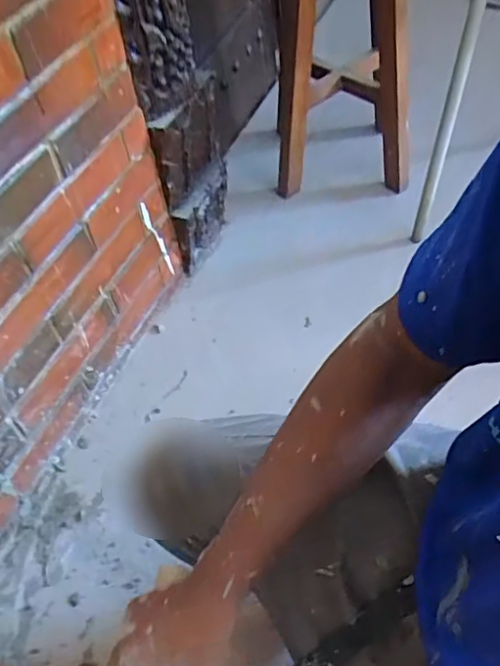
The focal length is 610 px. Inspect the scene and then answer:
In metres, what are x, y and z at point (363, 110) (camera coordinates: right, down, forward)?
(0.231, -0.443, 1.264)

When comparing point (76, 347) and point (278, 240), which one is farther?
point (278, 240)

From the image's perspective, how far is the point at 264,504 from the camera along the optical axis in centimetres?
45.1

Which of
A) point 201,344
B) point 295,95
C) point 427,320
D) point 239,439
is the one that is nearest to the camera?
point 427,320

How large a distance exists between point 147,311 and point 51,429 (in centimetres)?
26.3

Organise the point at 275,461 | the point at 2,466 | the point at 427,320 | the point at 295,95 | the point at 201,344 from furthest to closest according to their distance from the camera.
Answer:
1. the point at 295,95
2. the point at 201,344
3. the point at 2,466
4. the point at 275,461
5. the point at 427,320

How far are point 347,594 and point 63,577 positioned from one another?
455 mm

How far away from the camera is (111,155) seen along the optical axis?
0.856 meters

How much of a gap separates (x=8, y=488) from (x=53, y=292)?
0.863 feet

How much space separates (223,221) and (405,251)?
0.341 m

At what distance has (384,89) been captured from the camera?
1.147 m

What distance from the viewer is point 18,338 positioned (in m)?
0.771

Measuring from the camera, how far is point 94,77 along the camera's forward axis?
2.647 ft

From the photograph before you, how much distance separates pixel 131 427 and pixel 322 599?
20.55 inches

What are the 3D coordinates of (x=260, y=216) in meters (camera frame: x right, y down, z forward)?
(0.023, -0.217, 1.187)

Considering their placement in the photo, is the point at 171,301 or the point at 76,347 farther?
the point at 171,301

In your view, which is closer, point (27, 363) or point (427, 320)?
point (427, 320)

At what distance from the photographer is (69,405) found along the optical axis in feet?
2.948

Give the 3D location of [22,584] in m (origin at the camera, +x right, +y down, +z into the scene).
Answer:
(-0.299, 0.333, 0.793)

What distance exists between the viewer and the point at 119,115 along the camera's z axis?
34.13 inches

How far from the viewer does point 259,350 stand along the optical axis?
1014mm

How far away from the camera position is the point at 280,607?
0.505 metres

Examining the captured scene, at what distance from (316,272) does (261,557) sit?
718 mm
